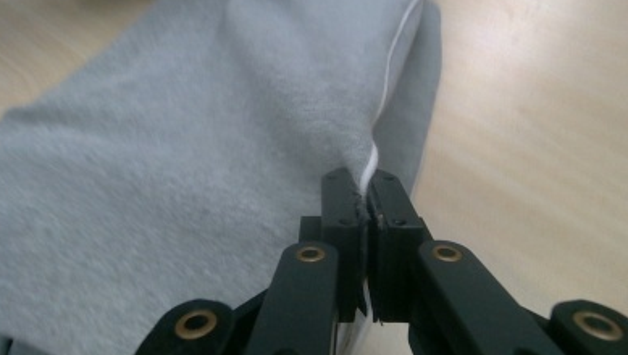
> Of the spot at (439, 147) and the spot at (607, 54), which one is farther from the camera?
the spot at (607, 54)
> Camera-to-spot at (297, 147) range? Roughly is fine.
7 in
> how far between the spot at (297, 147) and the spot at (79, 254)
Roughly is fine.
5 in
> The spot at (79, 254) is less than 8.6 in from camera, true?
yes
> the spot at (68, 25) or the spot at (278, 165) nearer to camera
the spot at (278, 165)
